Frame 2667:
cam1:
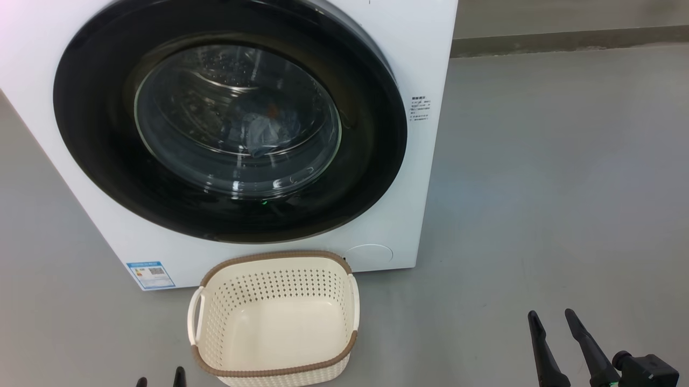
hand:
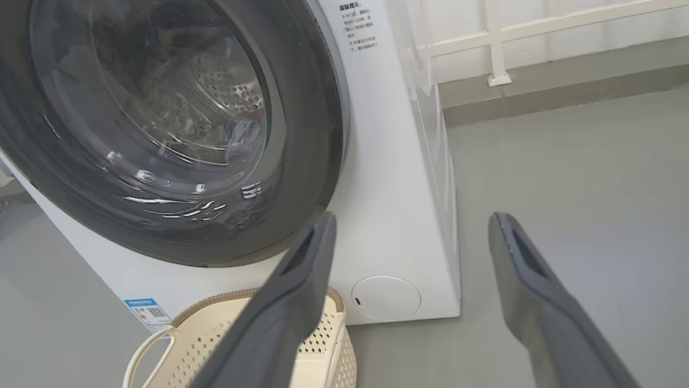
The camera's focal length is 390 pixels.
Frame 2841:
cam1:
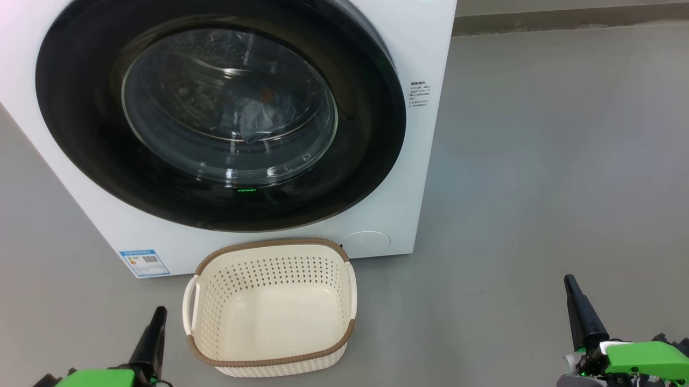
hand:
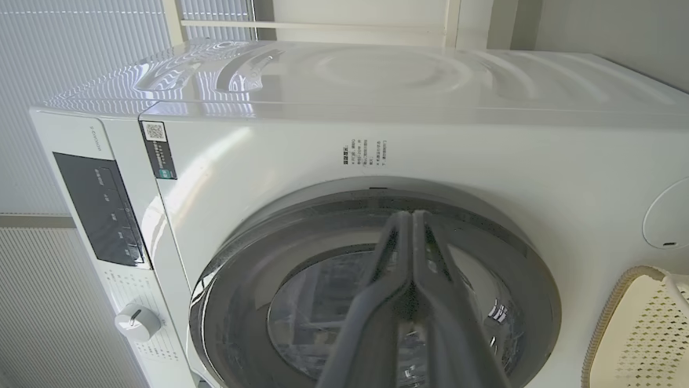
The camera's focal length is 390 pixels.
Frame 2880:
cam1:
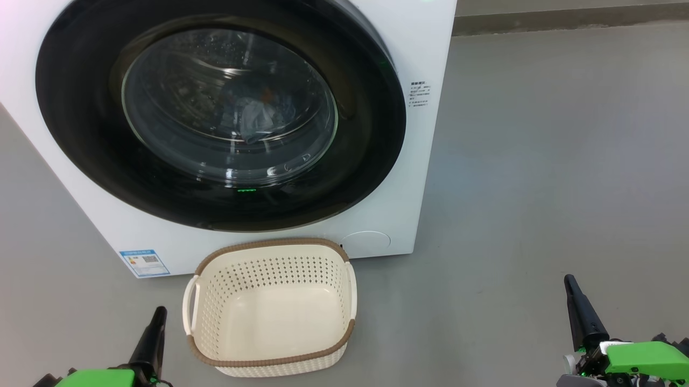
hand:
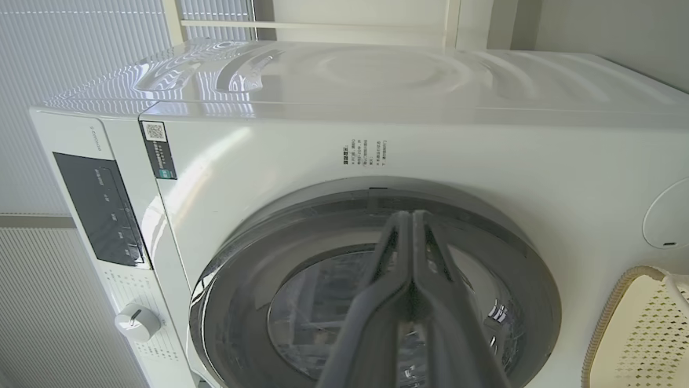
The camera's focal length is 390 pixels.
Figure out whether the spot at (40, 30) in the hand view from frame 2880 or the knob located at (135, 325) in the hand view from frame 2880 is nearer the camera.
the knob located at (135, 325) in the hand view from frame 2880
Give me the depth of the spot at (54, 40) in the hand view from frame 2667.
0.471 m
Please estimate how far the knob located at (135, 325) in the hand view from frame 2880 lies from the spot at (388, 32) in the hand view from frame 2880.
0.938 m
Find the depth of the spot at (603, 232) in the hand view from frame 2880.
0.402 m
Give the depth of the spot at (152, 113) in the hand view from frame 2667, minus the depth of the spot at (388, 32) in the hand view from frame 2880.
-0.562 m
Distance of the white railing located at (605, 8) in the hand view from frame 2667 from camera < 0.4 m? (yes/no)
no
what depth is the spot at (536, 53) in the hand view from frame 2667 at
1.172 m
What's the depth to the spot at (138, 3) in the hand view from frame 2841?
1.126 m
